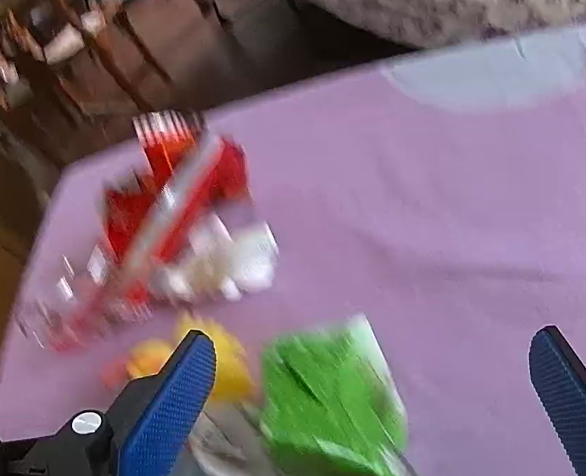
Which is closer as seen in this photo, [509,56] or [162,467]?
[162,467]

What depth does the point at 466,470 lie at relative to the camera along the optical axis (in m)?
0.131

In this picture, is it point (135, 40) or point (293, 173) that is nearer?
point (293, 173)

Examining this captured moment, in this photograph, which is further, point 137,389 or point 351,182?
point 351,182

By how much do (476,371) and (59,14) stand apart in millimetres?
1277

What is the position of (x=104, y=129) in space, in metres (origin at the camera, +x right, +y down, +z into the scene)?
(-0.793, -0.428, 1.626)

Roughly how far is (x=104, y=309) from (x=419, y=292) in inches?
6.58

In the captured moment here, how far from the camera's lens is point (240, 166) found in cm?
22.2

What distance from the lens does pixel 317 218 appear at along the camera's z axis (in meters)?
0.224

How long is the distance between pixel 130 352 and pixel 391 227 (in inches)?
6.47

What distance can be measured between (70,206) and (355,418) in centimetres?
35.5

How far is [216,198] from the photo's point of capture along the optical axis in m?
0.227

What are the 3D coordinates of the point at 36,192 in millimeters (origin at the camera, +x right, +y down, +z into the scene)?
(-1000, -159, 1447)

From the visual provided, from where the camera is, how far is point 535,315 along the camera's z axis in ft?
0.485

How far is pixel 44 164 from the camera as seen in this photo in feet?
5.693

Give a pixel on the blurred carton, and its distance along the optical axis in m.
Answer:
(331, 421), 0.105 m

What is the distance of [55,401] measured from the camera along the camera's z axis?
248 millimetres

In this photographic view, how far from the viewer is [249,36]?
1527 mm
